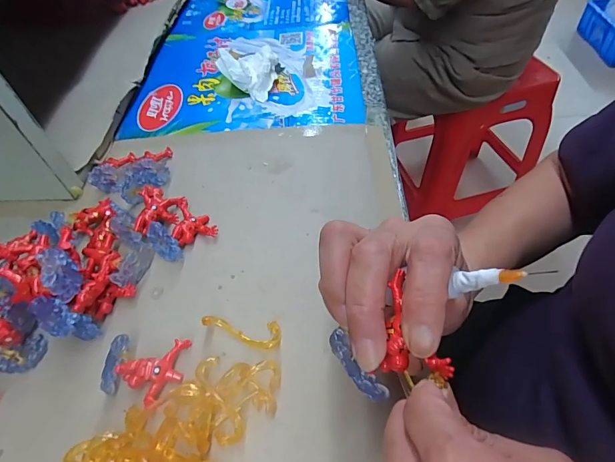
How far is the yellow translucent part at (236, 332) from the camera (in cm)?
27.5
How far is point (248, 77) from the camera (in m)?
0.46
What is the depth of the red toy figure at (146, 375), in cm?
26.0
